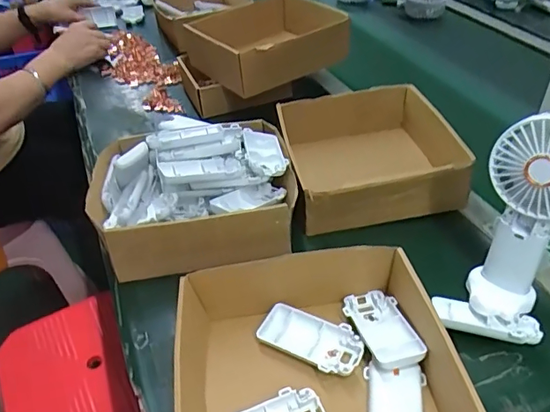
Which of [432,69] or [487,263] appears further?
[432,69]

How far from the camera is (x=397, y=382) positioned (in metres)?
0.421

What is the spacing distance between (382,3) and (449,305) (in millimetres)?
918

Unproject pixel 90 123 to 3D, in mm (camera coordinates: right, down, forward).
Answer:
(-303, -135, 809)

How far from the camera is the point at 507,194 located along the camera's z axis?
1.445ft

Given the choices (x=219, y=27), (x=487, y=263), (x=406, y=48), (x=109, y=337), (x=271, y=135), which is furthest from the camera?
(x=406, y=48)

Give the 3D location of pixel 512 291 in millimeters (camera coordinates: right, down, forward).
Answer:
(230, 83, 477)

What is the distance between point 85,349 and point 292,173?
0.487m

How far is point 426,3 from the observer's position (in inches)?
42.18

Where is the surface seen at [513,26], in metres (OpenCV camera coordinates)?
(0.563, -0.423, 1.163)

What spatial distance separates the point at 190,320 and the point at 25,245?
763mm

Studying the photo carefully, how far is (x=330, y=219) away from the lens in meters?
0.565

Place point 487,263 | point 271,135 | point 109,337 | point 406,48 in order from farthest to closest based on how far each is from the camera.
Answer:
point 406,48
point 109,337
point 271,135
point 487,263

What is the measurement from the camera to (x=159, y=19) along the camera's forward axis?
1043 mm

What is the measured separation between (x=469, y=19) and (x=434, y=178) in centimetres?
76.5

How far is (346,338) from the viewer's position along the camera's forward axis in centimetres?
45.4

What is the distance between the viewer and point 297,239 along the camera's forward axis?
576 mm

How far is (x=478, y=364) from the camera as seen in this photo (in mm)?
443

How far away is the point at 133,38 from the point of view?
1076 millimetres

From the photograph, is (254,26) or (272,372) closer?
(272,372)

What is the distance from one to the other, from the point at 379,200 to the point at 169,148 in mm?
254

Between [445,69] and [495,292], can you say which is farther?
[445,69]

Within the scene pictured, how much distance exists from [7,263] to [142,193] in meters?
0.633
